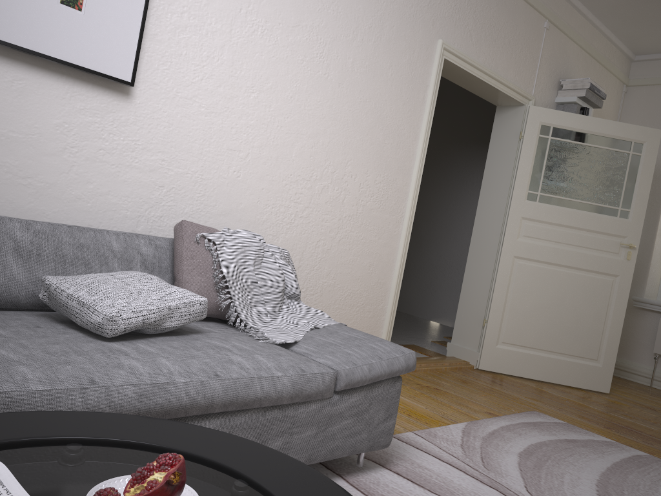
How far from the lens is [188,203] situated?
2742 millimetres

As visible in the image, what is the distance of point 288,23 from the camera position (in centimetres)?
298

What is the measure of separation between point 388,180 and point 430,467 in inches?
73.4

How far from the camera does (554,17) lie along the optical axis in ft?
15.4

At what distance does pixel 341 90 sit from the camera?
329cm

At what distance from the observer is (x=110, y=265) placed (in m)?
2.18

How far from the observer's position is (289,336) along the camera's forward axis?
2.22m

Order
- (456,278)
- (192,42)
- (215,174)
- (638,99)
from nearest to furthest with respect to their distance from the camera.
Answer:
(192,42)
(215,174)
(638,99)
(456,278)

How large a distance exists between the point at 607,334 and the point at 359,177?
256 centimetres

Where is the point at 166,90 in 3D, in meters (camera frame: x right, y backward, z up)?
(-0.85, -2.58, 0.71)

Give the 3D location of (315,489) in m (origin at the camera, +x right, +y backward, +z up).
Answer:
(-0.07, -1.03, -0.43)

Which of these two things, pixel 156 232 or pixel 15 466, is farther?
pixel 156 232

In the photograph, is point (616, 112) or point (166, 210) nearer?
point (166, 210)

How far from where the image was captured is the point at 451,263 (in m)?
7.19

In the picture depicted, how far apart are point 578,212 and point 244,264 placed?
3159 millimetres

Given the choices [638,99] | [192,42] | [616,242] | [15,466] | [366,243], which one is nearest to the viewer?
[15,466]

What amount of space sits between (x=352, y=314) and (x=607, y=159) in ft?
8.28

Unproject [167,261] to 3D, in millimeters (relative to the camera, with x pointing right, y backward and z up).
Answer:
(-763, -2348, -54)

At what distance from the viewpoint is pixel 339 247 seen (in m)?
3.46

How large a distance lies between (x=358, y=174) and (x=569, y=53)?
8.83 feet

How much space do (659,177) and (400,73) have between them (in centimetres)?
335

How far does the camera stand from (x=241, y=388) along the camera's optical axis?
1686 millimetres

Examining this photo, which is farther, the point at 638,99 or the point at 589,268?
the point at 638,99
